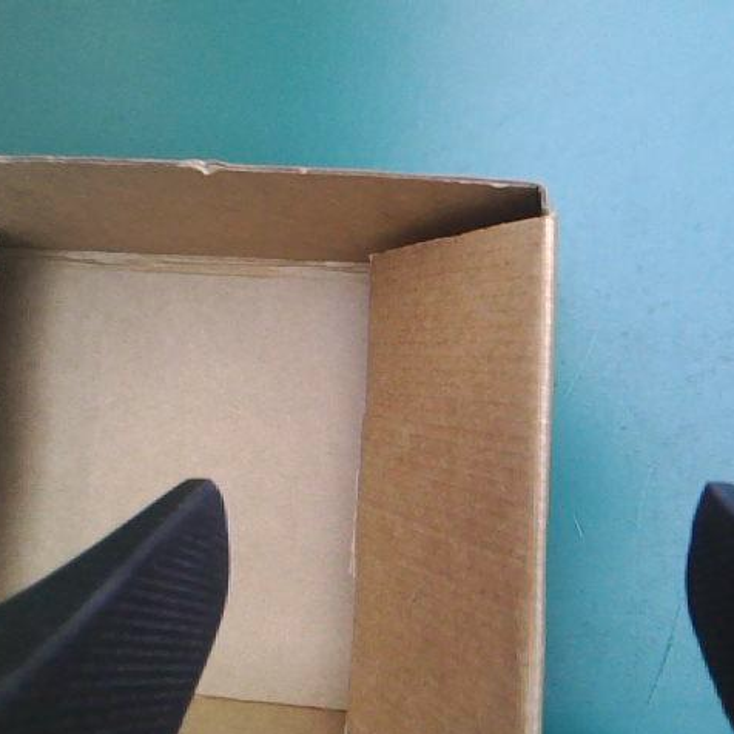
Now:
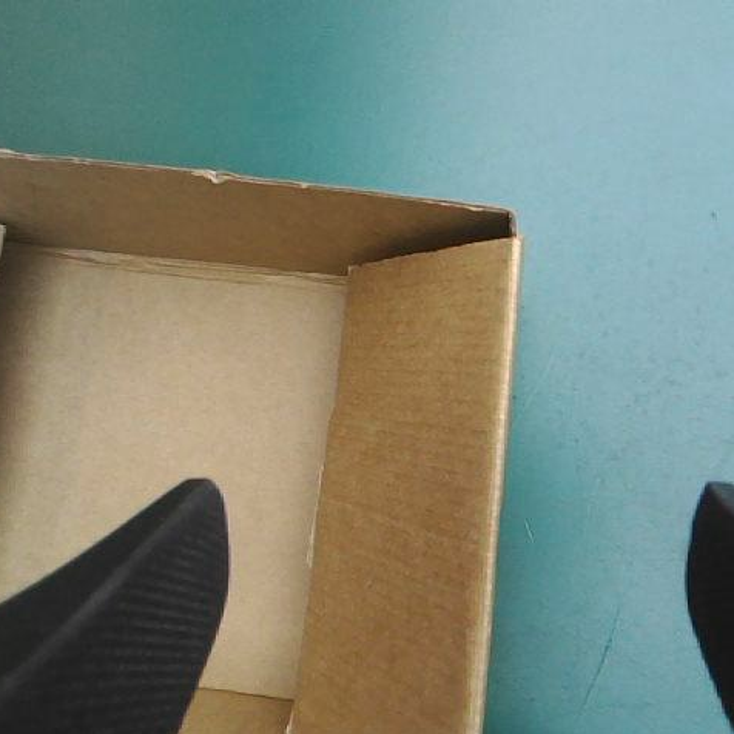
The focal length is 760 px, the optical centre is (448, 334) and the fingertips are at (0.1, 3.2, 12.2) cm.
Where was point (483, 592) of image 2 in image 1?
[533, 611]
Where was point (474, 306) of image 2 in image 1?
[505, 296]
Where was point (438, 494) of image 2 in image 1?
[479, 504]
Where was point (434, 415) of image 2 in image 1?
[469, 419]
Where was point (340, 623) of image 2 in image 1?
[387, 637]
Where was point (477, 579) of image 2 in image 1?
[526, 597]
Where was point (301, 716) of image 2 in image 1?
[355, 730]
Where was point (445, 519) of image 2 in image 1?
[488, 531]
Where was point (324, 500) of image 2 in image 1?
[362, 507]
